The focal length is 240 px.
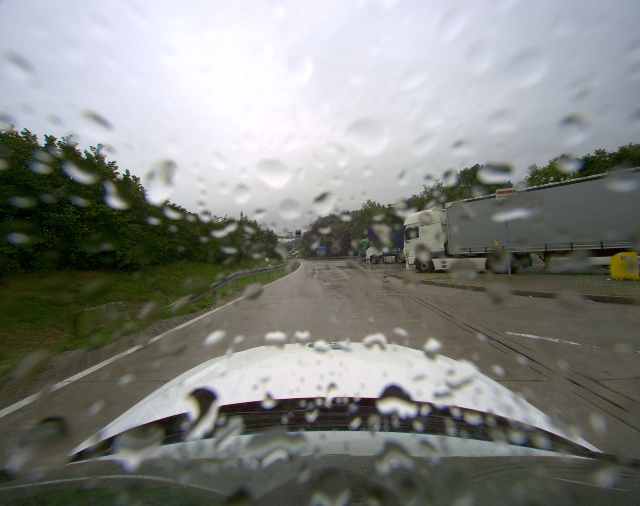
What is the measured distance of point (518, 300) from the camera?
21.4 feet

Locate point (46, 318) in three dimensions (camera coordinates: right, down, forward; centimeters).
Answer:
(-681, 161, 585)

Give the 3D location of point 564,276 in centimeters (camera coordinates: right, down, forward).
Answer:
(891, 91, 887)

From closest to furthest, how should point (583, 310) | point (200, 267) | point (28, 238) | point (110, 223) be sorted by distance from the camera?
point (583, 310)
point (28, 238)
point (110, 223)
point (200, 267)

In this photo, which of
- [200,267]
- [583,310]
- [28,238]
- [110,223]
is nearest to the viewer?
[583,310]

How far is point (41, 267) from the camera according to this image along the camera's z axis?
7.24 metres

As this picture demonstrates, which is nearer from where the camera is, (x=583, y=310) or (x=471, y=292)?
(x=583, y=310)

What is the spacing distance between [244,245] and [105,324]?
1609 centimetres

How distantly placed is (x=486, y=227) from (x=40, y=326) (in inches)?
652

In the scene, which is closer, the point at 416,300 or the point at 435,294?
the point at 416,300

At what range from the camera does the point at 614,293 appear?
5.90m

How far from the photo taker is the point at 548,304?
5967mm

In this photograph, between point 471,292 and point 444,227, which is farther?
point 444,227

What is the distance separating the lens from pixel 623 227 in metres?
8.99

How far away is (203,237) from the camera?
1475cm

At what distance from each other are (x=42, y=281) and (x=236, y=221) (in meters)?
17.2

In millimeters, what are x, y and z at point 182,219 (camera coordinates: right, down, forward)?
(-7849, -1741, 13262)

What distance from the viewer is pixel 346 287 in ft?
34.5

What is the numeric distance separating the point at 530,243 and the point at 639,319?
7.46 meters

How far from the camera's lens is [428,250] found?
45.7 feet

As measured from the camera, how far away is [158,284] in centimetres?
997

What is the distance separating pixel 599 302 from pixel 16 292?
1469 centimetres

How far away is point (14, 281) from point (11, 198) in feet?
7.16
